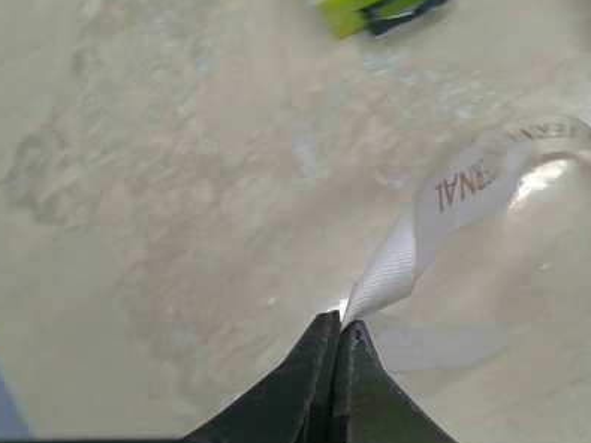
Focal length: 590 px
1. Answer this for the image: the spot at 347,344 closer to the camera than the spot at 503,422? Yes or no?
yes
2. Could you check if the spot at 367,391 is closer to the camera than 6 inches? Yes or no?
yes
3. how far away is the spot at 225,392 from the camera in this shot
15.2 inches
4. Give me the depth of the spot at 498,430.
12.9 inches
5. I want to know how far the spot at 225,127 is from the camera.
15.9 inches
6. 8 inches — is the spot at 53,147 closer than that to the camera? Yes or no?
no
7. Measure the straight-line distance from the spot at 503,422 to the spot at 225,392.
6.9 inches
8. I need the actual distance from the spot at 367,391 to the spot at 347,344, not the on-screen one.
1.0 inches
